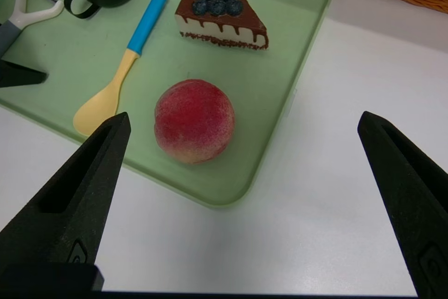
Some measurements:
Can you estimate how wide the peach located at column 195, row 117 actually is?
6.7 cm
